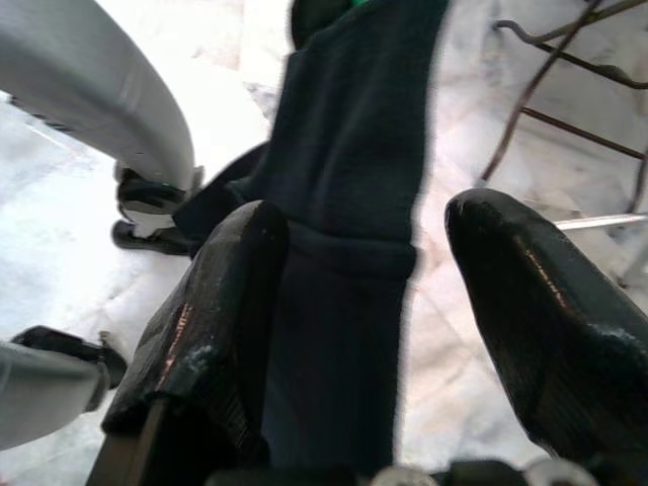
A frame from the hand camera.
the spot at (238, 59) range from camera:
997 millimetres
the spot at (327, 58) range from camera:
114 millimetres
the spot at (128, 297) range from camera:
774 millimetres
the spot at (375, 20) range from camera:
103 millimetres
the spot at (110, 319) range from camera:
756 millimetres
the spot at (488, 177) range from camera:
1030 millimetres
